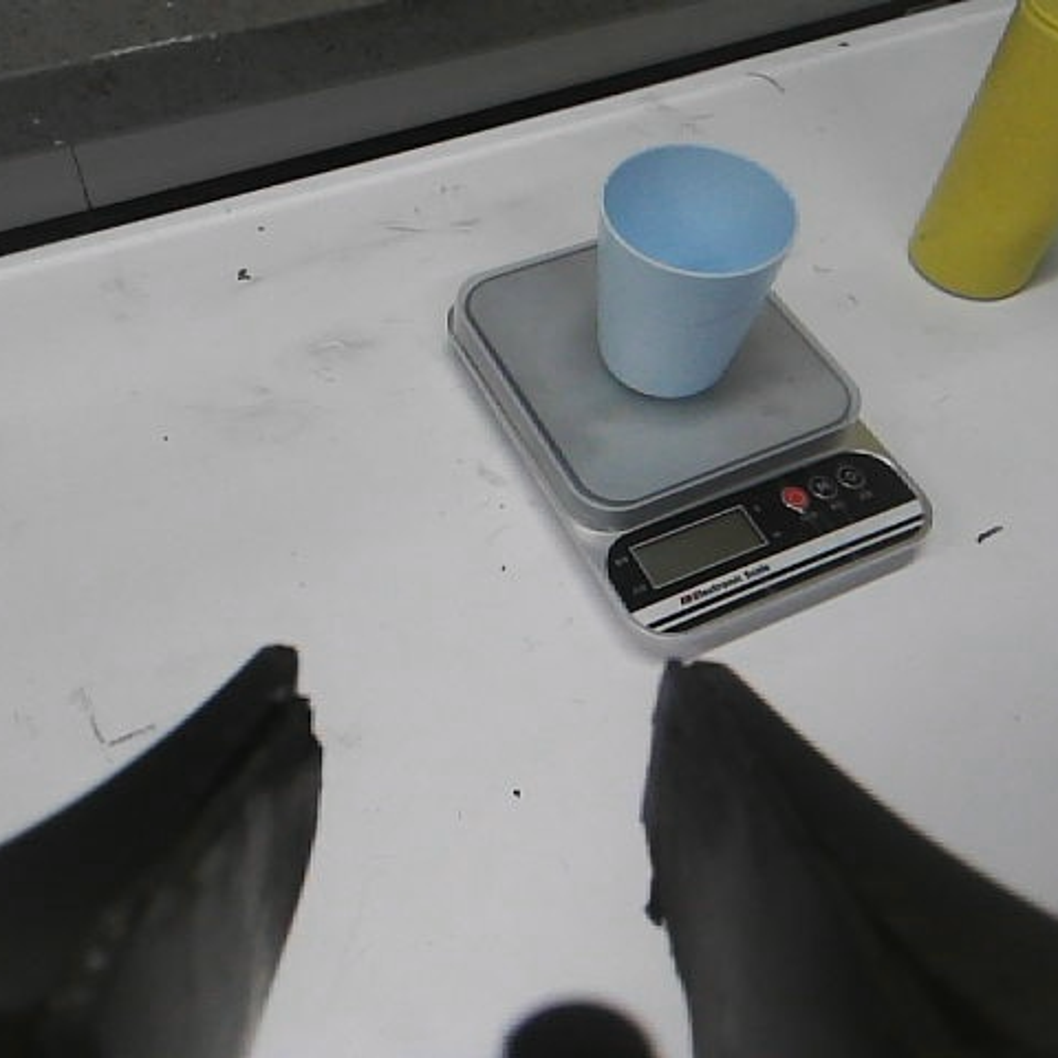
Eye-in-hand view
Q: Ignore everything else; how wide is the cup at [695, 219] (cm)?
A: 6.9
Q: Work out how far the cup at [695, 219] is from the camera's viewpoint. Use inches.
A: 17.7
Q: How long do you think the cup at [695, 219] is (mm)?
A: 99
